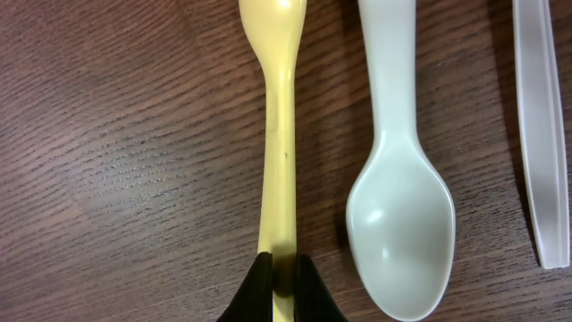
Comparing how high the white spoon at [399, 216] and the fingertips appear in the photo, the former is higher.
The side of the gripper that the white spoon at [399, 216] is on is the right.
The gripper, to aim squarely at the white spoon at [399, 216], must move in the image up.
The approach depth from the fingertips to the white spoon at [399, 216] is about 1.0 centimetres.
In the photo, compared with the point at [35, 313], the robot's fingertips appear higher.
